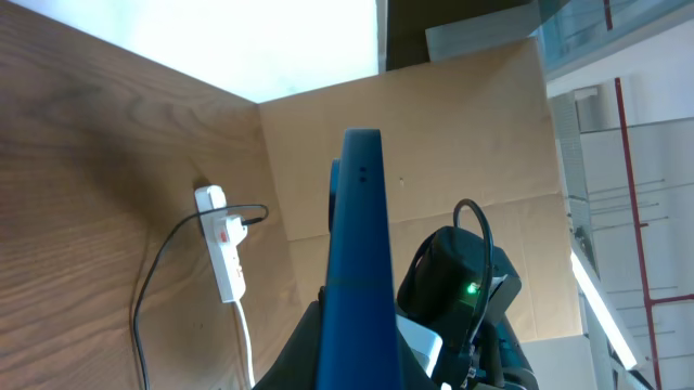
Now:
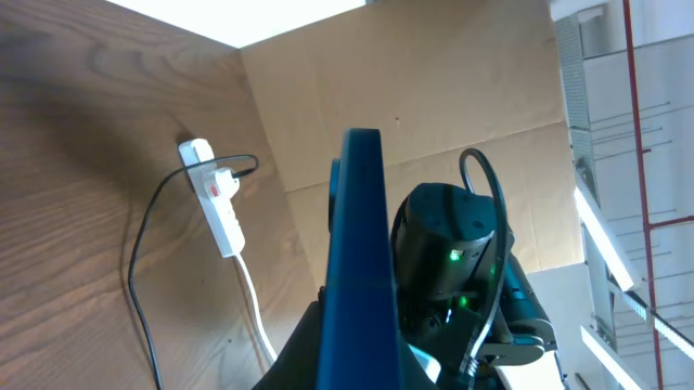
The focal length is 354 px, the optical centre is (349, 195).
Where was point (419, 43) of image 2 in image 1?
[425, 112]
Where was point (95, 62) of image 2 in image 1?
[134, 112]
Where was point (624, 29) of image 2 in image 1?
[617, 109]
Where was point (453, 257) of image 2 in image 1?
moved
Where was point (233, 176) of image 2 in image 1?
[242, 223]
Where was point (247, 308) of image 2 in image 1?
[241, 357]
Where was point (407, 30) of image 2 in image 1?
[414, 100]
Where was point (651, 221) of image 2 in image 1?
[652, 297]
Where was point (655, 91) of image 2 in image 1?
[649, 168]
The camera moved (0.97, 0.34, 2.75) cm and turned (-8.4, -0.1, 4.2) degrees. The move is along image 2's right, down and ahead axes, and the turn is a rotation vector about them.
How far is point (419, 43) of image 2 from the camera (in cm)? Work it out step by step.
Match in image 1: (425, 112)
Lens distortion: small
Without the rotation = (425, 112) rotated by (8.4, 0.1, -4.2) degrees = (421, 49)
Parallax in y = 49 - 43 = 6 px, too small to triangulate
Estimated depth ≈ 85.5 cm
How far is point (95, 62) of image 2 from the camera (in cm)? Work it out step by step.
Match in image 1: (134, 112)
Lens distortion: small
Without the rotation = (134, 112) rotated by (8.4, 0.1, -4.2) degrees = (118, 72)
Parallax in x = 118 - 95 = 23 px
Pixels from centre = 118 - 349 = -231 px
Depth = (focal length · move right - pixels from centre · move ahead) / parallax = (354 · 0.97 - (-231) · 2.75) / 23 = (343.38 - (-635.25)) / 23 = 978.63 / 23 = 42.5 cm
